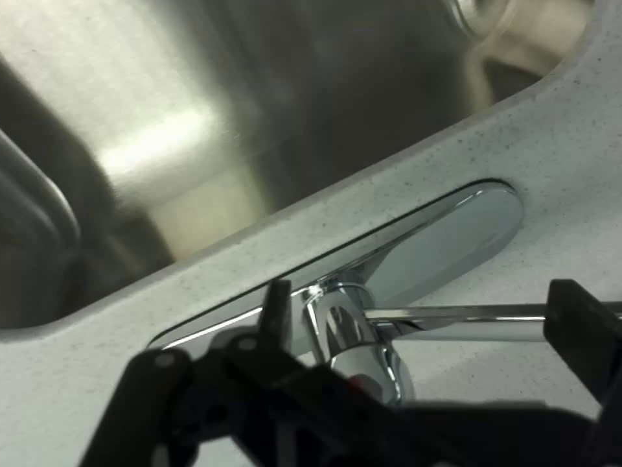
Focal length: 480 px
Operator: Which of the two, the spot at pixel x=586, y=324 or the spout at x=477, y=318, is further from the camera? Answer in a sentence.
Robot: Between the spot at pixel x=586, y=324 and the spout at x=477, y=318, the object deeper in the scene is the spout at x=477, y=318.
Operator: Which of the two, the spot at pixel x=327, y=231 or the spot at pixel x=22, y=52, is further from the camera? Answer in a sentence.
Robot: Between the spot at pixel x=327, y=231 and the spot at pixel x=22, y=52, the object deeper in the scene is the spot at pixel x=22, y=52.
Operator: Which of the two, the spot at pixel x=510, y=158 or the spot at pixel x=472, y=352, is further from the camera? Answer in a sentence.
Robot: Between the spot at pixel x=510, y=158 and the spot at pixel x=472, y=352, the object deeper in the scene is the spot at pixel x=472, y=352.
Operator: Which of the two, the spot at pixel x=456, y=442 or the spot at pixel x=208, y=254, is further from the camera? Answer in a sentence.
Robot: Between the spot at pixel x=456, y=442 and the spot at pixel x=208, y=254, the object deeper in the scene is the spot at pixel x=208, y=254.
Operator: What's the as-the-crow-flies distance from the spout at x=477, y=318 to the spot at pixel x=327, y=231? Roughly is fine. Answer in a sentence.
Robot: The estimated distance from the spot at pixel x=327, y=231 to the spout at x=477, y=318 is 94 mm.
